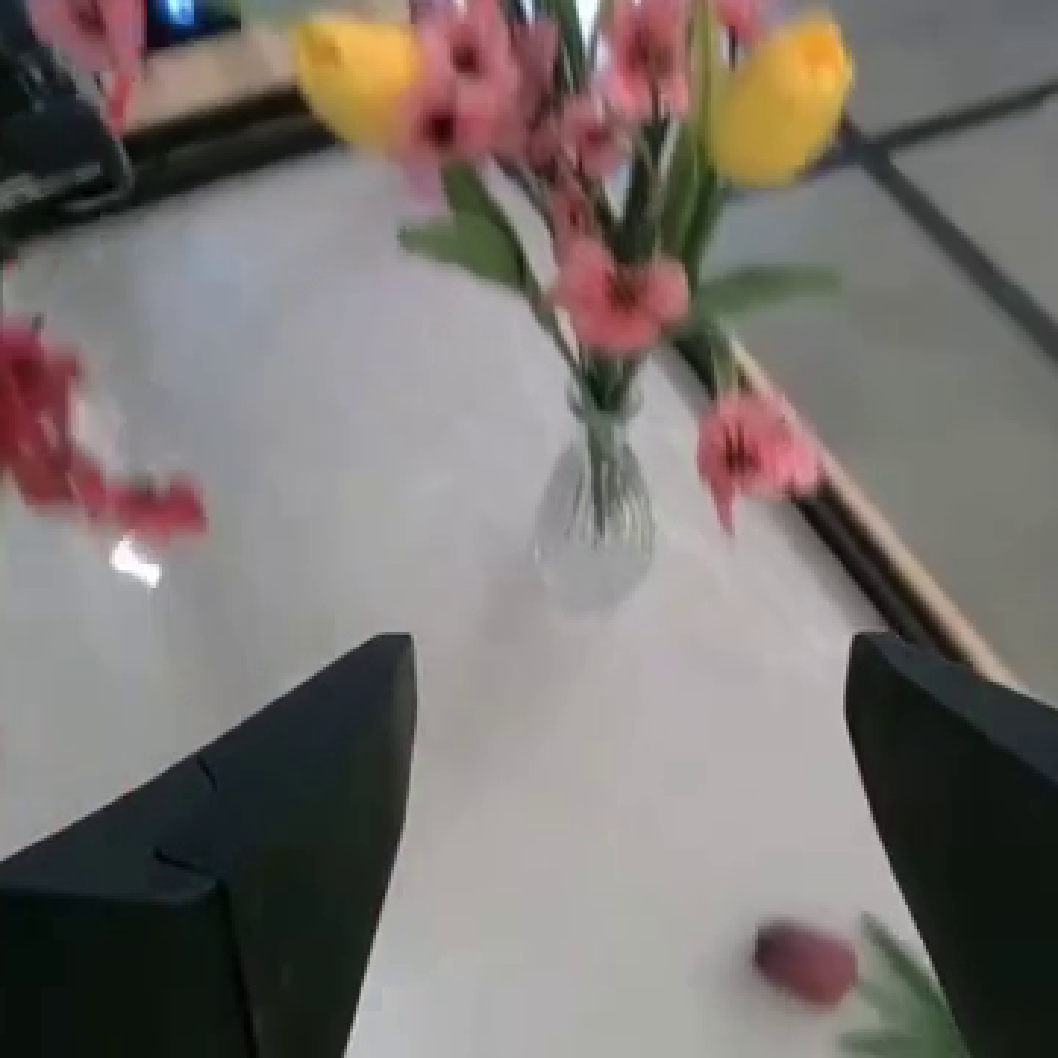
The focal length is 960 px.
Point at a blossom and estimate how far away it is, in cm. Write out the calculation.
Position in the image: (756, 456)
Edges: (704, 475), (798, 426)
Span in pixels = √((798 - 704)² + (475 - 426)²) = 106 px
Physical span ≈ 2.6 cm
Depth = focal length · physical span / span in pixels = 960 · 2.6 / 106 = 23.5 cm
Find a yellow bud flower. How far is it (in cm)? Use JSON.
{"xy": [777, 113], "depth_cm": 26.1}
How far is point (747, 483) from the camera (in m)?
0.232
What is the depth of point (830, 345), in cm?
178.9
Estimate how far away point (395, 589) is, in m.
0.552
